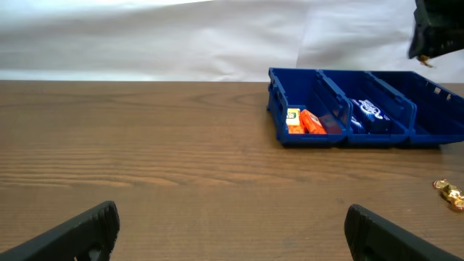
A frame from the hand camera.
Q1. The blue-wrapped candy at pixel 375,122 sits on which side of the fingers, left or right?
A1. Right

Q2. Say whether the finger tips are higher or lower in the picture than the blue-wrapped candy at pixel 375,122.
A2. Lower

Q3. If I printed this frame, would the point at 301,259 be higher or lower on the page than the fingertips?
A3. Lower

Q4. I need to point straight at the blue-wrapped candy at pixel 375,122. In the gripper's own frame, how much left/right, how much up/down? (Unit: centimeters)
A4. Right: 22.3 centimeters / down: 8.2 centimeters

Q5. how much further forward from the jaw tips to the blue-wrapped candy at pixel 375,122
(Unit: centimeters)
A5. 29.0 centimeters

